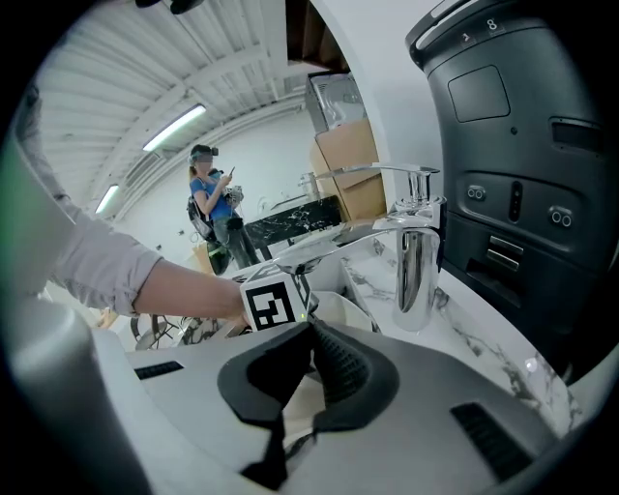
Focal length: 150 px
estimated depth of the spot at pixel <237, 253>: 1441 mm
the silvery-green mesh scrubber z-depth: Not in this picture
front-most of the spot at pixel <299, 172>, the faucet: The faucet
